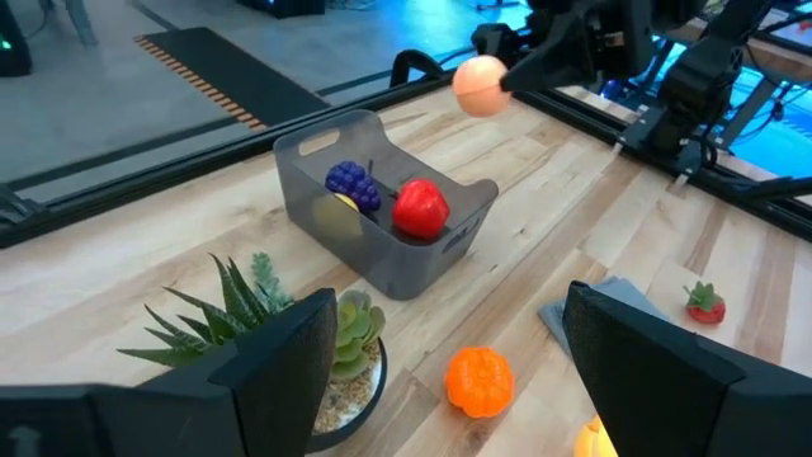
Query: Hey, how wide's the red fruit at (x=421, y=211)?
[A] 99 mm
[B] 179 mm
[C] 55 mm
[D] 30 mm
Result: C
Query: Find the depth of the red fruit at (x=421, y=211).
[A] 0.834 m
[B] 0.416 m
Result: B
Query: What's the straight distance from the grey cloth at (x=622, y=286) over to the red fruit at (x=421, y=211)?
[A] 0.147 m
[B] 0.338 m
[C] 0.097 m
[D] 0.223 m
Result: D
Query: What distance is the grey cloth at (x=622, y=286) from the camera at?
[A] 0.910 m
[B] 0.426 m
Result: B
